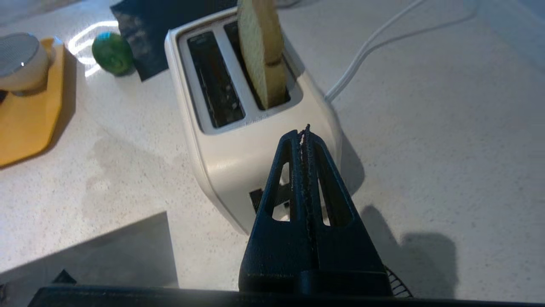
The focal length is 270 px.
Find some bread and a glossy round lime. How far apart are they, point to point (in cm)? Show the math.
Bread: pixel (260, 32), depth ≈ 20.4 cm
Glossy round lime: pixel (112, 52), depth ≈ 48.7 cm
Gap in the image plane ≈ 29.5 cm
Depth gap = 48.7 − 20.4 = 28.3 cm
Total distance = √(gap in the image plane² + depth gap²) = √(29.5² + 28.3²) = 40.9 cm
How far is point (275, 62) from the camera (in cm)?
22.2
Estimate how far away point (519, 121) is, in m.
0.378
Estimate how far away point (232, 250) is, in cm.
35.1
